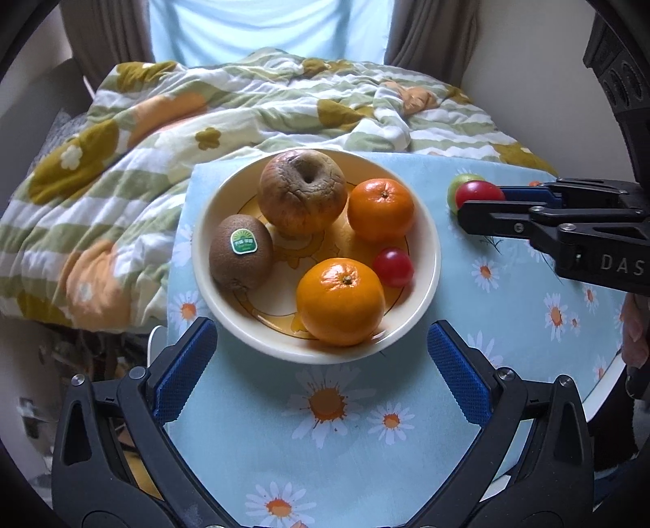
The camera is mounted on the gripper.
What's the depth of the cream fruit bowl near column 430, row 243 in this frame?
19.5 cm
What's the depth of the daisy-print cloth near column 365, row 426 in this frame?
14.8 cm
What's the depth of the rumpled quilt near column 195, row 134 in this frame?
51.6 cm
What's the depth of point column 323, row 141 in this frame?
59.7 cm
